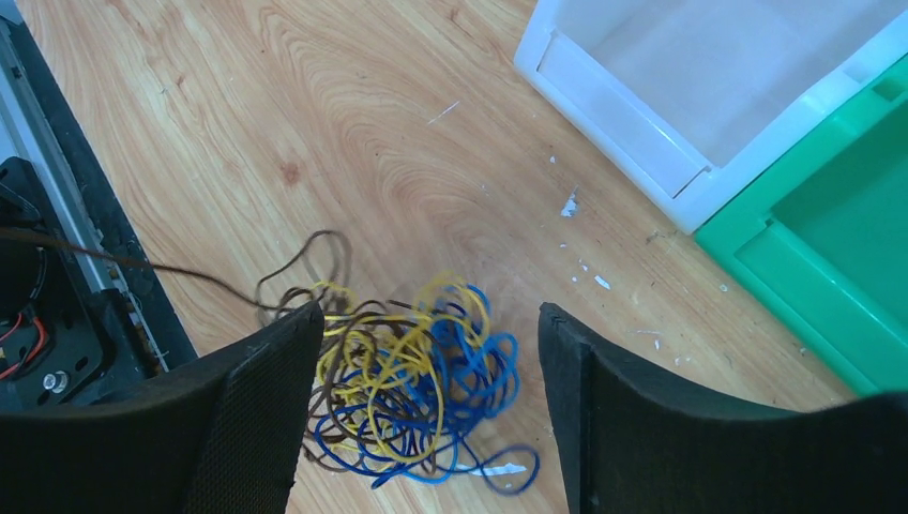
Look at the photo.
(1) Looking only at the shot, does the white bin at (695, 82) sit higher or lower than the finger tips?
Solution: Higher
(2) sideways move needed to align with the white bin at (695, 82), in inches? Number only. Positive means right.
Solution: +5.2
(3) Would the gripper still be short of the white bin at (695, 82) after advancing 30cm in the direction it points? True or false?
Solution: False
